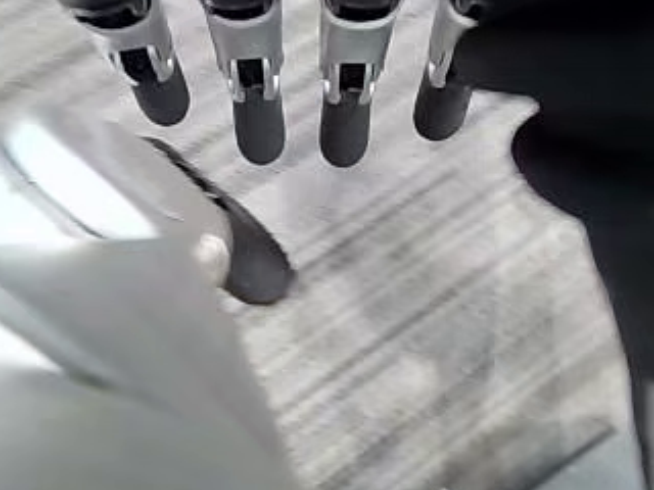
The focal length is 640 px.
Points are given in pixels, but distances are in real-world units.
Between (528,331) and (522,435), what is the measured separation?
3.71 inches

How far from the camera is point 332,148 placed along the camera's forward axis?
8.73 inches

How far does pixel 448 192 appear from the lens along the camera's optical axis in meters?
0.55

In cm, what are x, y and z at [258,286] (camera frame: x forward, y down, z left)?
(49.8, 3.3, 5.4)

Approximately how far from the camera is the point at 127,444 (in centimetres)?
12.2

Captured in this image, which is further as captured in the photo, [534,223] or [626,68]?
[534,223]

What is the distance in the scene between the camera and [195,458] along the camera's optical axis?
0.13m

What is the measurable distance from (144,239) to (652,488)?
17.9cm

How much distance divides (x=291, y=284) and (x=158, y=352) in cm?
35.9

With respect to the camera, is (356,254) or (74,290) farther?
(356,254)

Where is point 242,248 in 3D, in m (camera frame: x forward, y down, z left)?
(0.481, 0.002, 0.065)

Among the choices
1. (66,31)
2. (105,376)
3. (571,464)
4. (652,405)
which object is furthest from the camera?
(571,464)

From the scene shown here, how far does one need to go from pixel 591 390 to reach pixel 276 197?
0.34 metres

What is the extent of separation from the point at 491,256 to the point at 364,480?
0.728ft

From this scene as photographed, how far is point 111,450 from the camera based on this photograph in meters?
0.12

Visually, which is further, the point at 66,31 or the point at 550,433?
the point at 550,433

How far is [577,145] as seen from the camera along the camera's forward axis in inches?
2.45

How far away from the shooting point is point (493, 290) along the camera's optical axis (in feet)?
1.85

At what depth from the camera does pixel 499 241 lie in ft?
1.85

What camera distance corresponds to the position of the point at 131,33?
0.14m

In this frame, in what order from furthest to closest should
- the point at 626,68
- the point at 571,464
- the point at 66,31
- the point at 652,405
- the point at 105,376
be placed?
the point at 571,464 → the point at 66,31 → the point at 105,376 → the point at 652,405 → the point at 626,68

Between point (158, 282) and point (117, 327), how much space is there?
41mm

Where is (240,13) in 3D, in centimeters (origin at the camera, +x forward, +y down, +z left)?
(13.4, -5.0, 1.9)
